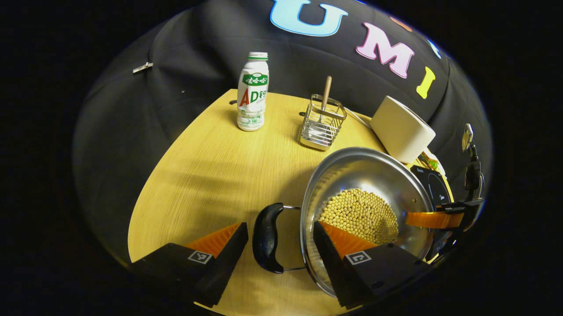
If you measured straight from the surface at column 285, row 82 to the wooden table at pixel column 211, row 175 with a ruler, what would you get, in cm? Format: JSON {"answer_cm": 55.2}
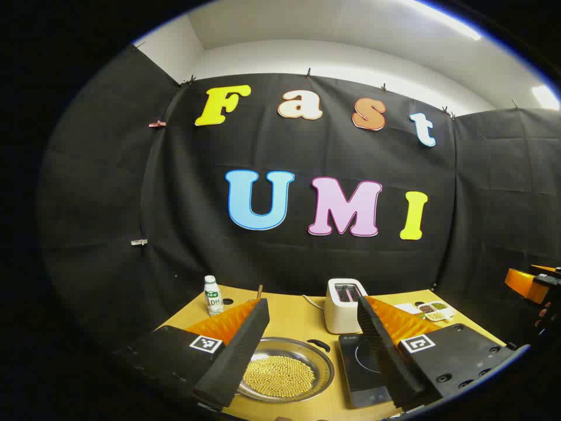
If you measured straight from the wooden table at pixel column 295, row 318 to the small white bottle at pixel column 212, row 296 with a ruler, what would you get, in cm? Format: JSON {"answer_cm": 33.3}
